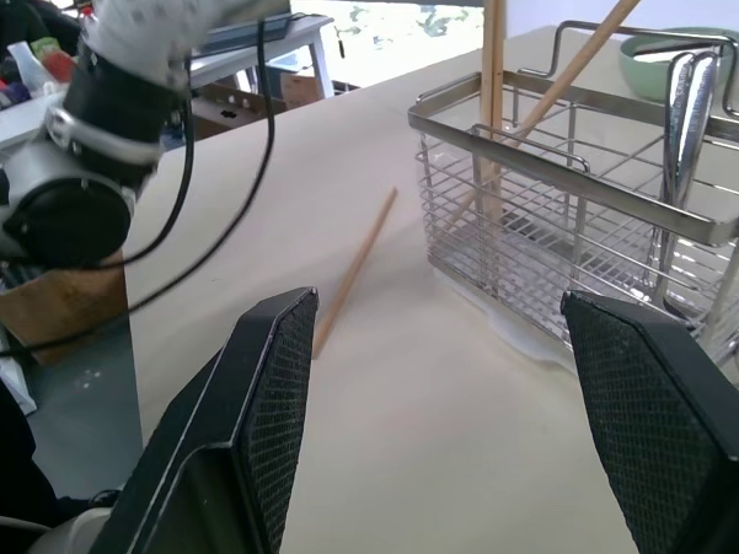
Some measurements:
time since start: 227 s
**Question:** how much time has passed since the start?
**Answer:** 227 seconds have passed since the start.

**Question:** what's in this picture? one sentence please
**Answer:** a gripper with two dark textured fingers is open over a pale table, with a wooden chopstick lying on it, a wire basket holding utensils to the right, and part of a robot arm at the upper left.

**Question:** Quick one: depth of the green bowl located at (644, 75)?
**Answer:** 54.9 centimetres, roughly.

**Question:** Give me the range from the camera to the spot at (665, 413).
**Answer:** Approximately 6.5 centimetres.

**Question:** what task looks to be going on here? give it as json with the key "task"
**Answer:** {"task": "probably picking up the loose chopstick and putting it in the wire basket"}

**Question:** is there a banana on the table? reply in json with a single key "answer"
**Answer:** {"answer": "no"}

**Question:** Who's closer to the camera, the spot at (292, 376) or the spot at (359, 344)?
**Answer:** The spot at (292, 376) is nearer.

